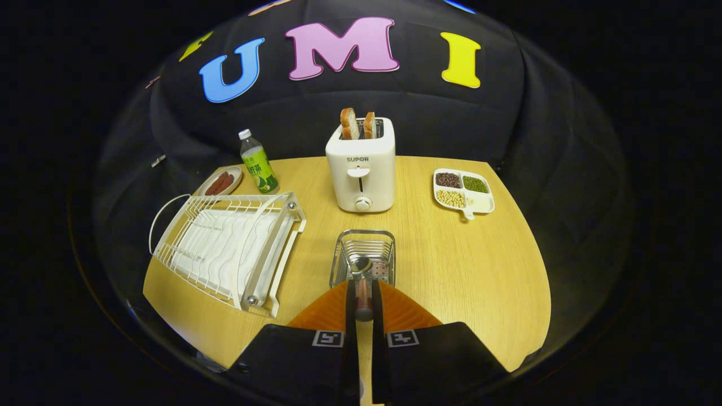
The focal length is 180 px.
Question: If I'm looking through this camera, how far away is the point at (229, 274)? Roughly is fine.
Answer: 27 centimeters

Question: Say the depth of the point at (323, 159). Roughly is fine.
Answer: 56 centimeters

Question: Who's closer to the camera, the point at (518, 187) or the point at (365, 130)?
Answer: The point at (365, 130)

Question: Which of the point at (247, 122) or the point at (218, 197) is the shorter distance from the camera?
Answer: The point at (218, 197)

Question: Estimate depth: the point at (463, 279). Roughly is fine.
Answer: 25 centimeters

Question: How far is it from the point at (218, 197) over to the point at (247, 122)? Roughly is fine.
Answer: 39 centimeters

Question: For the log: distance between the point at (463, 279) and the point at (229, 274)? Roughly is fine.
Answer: 43 centimeters

